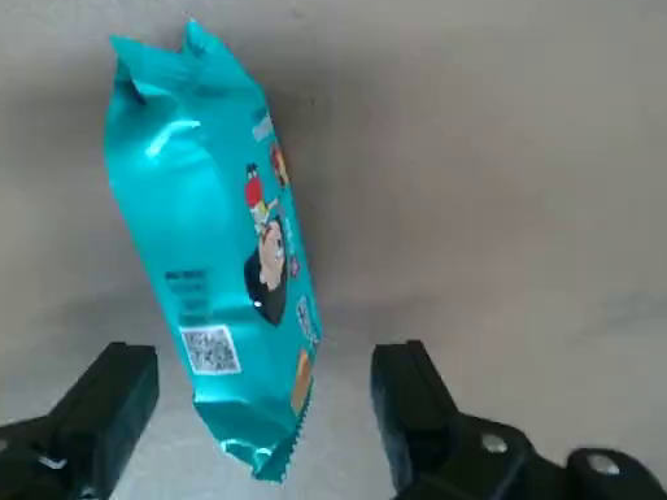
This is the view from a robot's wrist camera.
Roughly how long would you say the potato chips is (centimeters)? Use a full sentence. At full length, the potato chips measures close to 12.2cm.
